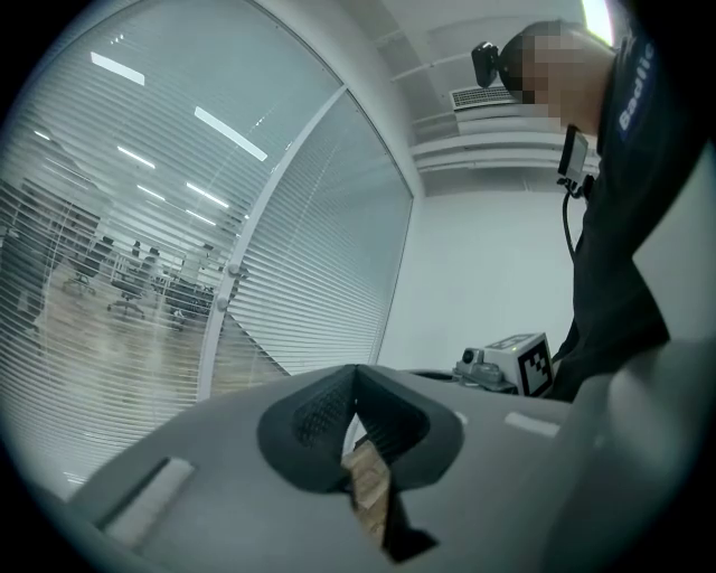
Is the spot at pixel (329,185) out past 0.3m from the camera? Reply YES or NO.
YES.
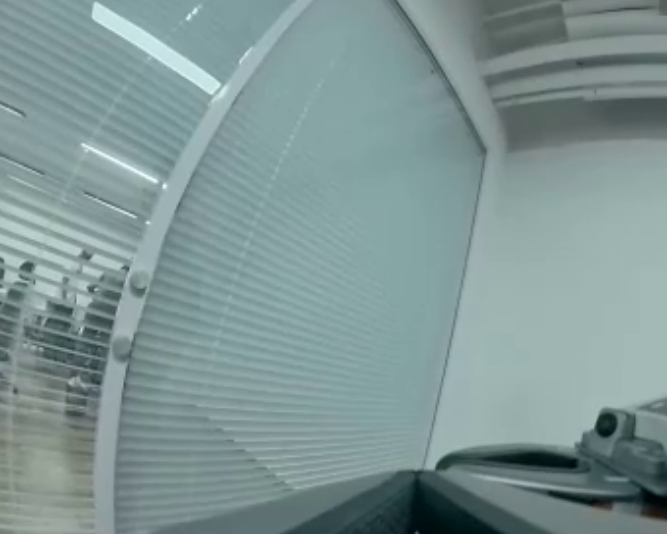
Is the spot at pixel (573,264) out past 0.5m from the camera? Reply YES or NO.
YES.
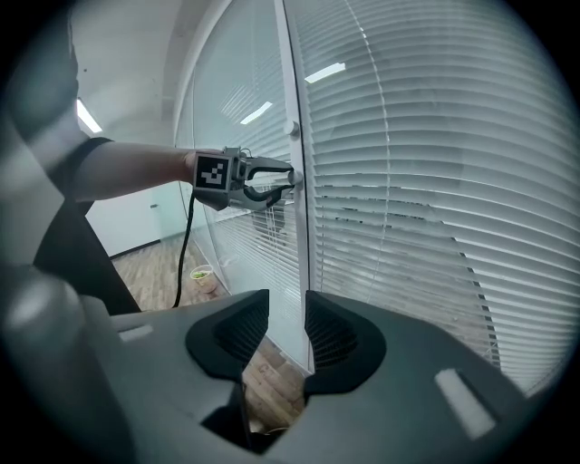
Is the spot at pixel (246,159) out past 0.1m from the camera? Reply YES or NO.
YES.
